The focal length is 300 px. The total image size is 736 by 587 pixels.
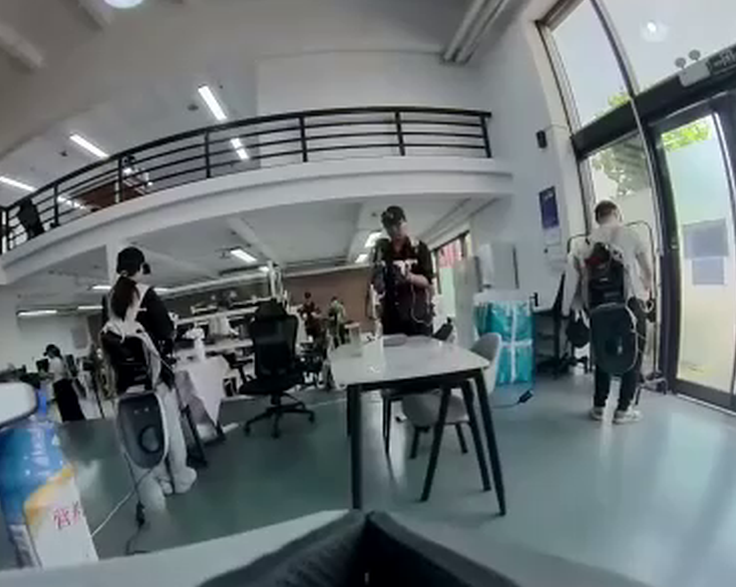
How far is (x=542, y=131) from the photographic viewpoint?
3.174 m

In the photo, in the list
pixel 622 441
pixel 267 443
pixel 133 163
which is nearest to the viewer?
pixel 622 441

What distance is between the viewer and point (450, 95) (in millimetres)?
4280

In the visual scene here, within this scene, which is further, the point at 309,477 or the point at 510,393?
the point at 510,393

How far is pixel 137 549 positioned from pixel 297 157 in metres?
4.254

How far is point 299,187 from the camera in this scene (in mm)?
3680

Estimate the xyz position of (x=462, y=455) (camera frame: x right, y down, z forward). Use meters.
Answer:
(0.597, 0.989, 1.641)

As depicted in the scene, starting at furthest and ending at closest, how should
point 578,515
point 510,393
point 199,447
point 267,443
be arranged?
point 510,393 → point 267,443 → point 199,447 → point 578,515

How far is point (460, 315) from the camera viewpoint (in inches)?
199.87

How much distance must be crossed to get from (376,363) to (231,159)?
3.776 meters

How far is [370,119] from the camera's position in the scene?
13.277 feet

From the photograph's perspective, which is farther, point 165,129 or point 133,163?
point 165,129

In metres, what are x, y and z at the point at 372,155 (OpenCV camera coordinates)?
(0.052, -1.863, 4.036)

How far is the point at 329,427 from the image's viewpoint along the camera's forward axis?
2.348m

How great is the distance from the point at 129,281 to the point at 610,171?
4235mm

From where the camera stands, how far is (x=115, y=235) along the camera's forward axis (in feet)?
11.071

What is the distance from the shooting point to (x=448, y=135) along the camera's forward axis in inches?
164.05

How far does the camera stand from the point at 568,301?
8.983ft

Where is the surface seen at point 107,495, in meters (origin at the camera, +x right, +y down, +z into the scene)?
(-1.839, 1.284, 1.382)

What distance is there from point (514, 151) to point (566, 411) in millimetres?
3353

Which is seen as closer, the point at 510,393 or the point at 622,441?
the point at 622,441

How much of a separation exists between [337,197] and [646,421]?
3.793m

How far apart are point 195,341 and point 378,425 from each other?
65.15 inches
